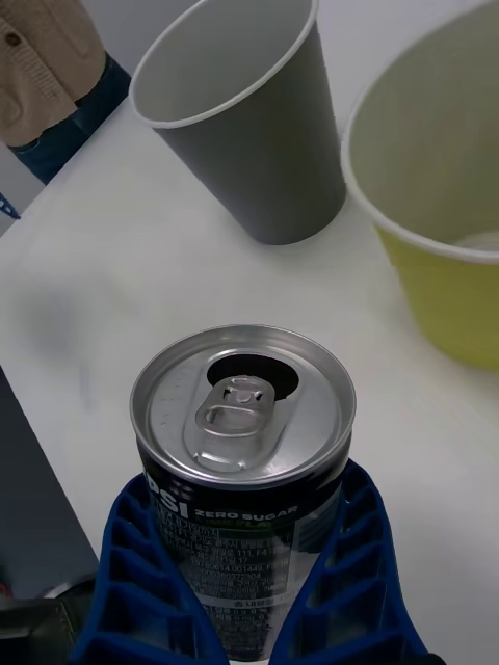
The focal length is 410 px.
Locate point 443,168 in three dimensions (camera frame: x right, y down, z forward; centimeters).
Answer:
(17.8, -15.0, 36.3)

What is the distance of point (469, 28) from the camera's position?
0.28 meters

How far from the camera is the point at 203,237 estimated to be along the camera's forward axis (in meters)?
0.62

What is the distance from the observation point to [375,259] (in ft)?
1.58

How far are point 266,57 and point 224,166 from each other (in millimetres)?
172

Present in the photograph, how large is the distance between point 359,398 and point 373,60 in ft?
1.76

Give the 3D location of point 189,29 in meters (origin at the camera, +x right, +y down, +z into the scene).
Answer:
(-0.062, -0.345, 0.454)

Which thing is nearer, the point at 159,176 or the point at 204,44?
the point at 204,44

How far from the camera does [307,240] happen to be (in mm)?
535

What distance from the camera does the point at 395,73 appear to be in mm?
289

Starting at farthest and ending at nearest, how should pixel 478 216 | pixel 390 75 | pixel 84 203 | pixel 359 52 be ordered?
pixel 84 203
pixel 359 52
pixel 478 216
pixel 390 75

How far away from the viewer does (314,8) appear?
347 mm

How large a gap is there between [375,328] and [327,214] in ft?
0.55

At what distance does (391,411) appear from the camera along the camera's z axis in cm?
40.4

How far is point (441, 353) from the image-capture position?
0.41 meters

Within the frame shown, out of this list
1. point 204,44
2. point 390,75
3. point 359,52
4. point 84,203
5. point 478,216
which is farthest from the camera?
point 84,203

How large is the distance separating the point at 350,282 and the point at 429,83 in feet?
0.73

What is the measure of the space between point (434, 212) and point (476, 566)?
318 mm

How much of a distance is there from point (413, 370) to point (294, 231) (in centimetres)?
22.4

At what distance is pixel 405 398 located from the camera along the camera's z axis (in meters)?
0.41

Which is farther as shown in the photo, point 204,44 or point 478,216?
point 204,44

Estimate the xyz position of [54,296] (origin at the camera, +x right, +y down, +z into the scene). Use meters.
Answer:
(-0.332, -0.068, 0.709)

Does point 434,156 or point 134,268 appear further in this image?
point 134,268
